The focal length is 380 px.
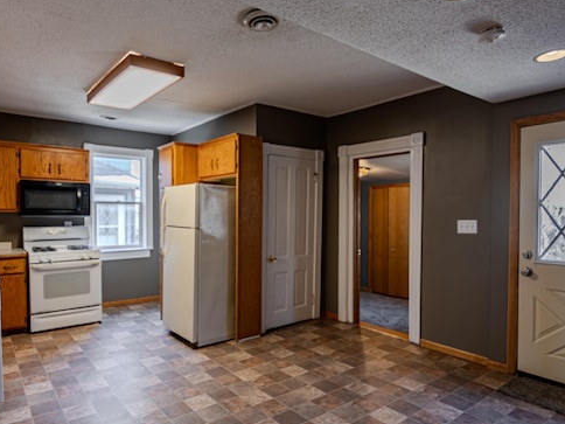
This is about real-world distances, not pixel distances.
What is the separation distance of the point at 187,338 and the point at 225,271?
78cm

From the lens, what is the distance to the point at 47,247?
4.62m

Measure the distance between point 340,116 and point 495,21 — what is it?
2.79 meters

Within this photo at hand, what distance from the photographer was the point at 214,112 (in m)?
4.70

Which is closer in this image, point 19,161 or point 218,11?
point 218,11

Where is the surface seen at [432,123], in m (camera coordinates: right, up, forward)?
(1.46, 0.87, 3.94)

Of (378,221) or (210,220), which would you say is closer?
(210,220)

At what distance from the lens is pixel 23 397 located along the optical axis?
261cm

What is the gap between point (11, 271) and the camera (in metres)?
3.97

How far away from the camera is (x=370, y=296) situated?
656 cm

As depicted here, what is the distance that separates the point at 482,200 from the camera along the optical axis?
11.8 feet

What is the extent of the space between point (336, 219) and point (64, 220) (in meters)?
3.58

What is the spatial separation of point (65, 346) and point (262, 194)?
8.41 feet

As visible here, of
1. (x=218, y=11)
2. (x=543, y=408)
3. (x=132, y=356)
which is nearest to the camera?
(x=218, y=11)

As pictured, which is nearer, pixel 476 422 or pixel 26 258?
pixel 476 422

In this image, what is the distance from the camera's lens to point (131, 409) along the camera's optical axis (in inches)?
99.6

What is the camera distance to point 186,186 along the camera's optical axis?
388cm

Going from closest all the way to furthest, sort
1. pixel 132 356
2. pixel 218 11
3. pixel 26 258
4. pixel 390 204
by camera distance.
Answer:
pixel 218 11 < pixel 132 356 < pixel 26 258 < pixel 390 204

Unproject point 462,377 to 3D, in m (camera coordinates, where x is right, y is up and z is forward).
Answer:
(1.47, -1.36, 3.24)

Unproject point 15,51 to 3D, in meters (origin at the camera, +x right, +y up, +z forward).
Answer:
(-2.07, 1.24, 2.82)

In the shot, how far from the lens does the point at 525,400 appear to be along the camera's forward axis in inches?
114

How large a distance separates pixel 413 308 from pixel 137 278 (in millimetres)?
3853

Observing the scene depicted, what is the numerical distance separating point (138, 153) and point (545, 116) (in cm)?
486
